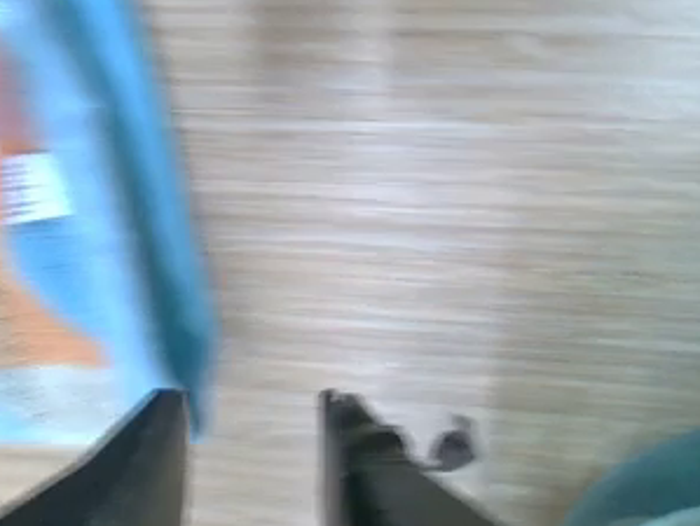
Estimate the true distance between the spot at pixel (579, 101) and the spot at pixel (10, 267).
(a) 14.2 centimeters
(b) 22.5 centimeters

a

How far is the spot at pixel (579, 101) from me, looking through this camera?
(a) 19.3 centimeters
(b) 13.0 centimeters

a

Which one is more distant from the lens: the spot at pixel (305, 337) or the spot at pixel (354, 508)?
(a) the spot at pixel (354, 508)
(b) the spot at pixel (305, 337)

b

